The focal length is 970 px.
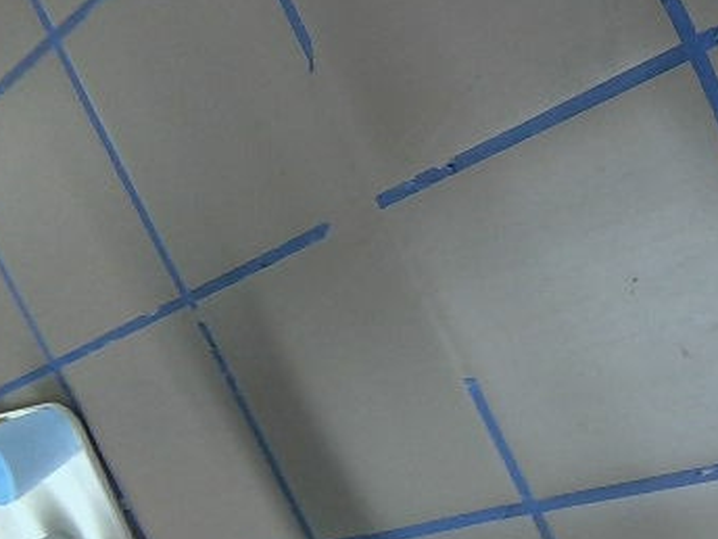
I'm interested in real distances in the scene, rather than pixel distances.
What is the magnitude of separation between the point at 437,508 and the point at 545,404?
14.8cm

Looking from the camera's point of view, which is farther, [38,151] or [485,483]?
[38,151]

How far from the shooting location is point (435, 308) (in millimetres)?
670

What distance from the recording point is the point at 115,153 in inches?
32.51

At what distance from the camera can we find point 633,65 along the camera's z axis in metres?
0.521

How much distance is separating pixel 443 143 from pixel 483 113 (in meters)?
0.037

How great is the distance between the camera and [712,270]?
0.533m

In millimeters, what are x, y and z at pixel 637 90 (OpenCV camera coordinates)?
(155, -99, 524)

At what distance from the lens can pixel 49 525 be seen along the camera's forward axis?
1110 mm

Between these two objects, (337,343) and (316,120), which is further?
(337,343)

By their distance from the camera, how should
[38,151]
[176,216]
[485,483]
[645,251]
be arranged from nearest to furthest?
1. [645,251]
2. [485,483]
3. [176,216]
4. [38,151]

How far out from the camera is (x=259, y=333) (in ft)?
2.597

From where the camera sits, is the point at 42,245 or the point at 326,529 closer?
the point at 326,529

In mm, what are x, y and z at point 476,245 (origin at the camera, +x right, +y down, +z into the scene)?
(77, -16, 630)

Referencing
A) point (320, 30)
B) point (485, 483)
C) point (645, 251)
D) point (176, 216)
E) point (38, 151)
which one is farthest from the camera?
point (38, 151)

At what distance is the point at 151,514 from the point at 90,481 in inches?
3.16

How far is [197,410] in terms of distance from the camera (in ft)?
2.883

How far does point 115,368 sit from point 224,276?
0.200 metres

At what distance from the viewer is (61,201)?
894 mm

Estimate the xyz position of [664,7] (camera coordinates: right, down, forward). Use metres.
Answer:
(0.162, -0.140, 0.498)

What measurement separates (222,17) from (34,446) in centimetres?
48.5

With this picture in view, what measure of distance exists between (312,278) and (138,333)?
227mm

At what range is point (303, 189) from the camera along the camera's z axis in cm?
70.7
